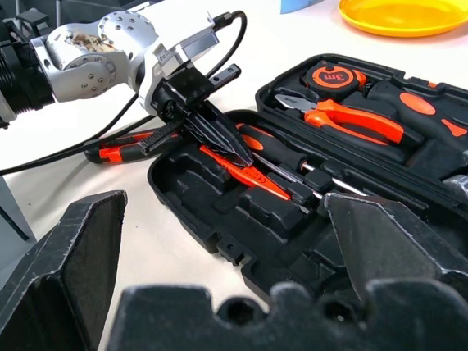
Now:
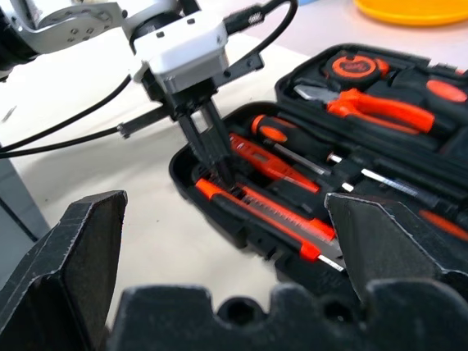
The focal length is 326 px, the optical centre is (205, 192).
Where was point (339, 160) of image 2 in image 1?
[312, 169]
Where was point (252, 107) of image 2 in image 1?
[233, 115]
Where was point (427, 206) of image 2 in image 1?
hidden
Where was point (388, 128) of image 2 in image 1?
[360, 139]
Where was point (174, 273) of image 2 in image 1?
[147, 277]
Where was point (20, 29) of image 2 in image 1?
moved
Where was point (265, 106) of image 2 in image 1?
[245, 114]
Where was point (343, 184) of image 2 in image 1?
[314, 193]
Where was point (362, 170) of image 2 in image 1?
[333, 180]
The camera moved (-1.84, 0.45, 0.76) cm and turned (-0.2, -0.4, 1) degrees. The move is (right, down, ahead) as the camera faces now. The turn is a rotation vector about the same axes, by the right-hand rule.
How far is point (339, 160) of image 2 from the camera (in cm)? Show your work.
Same point in image 1: (312, 169)
Lens distortion: small
With the camera's turn undone = (312, 169) rotated by (0.2, 0.4, -1) degrees = (314, 166)
Shift in x = 314 - 339 = -25 px
Pixels from centre = 314 - 205 = 109 px
Depth = (focal length × move right - pixels from centre × move ahead) / shift = (326 × (-1.84) - 109 × 0.76) / (-25) = (-599.84 - 82.84) / (-25) = -682.68 / (-25) = 27.3 cm
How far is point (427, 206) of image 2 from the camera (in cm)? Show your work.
Same point in image 1: hidden, so can't triangulate
Depth ≈ 22.0 cm
